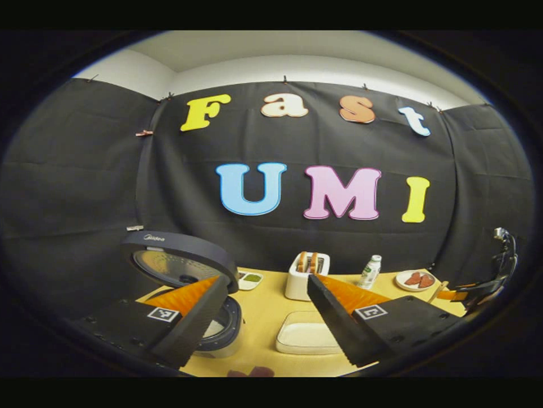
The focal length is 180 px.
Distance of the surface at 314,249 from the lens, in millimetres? About 843 millimetres.
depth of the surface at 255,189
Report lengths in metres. The depth is 0.852 metres.
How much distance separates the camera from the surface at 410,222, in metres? Somewhere near 0.730 metres.
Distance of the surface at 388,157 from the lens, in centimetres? Its depth is about 74.2 centimetres.
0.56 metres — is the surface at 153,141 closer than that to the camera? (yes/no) No.
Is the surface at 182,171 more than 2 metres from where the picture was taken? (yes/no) No.
